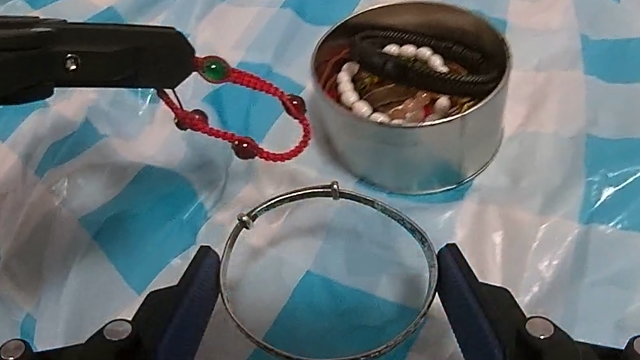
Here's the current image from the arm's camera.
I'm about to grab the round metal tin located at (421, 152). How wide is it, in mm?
about 88 mm
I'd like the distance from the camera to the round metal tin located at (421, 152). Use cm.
about 16.0 cm
